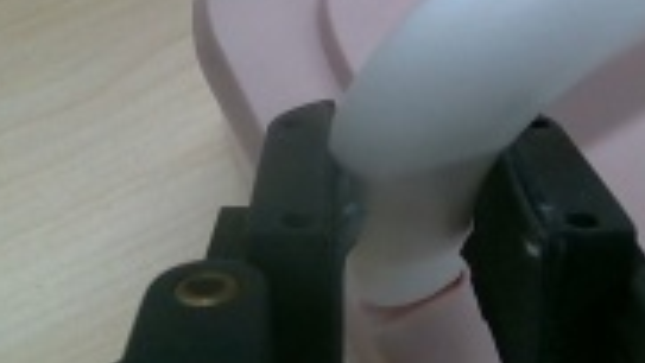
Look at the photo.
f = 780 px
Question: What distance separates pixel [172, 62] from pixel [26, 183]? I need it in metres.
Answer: About 0.068 m

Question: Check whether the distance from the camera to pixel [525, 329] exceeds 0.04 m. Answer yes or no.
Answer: Yes

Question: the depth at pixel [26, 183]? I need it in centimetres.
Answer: About 28.0 cm

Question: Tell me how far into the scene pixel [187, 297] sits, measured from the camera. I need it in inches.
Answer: About 2.9 in

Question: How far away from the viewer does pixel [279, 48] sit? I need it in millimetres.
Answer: About 134 mm

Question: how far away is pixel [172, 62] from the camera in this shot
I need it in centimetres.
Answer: About 29.1 cm

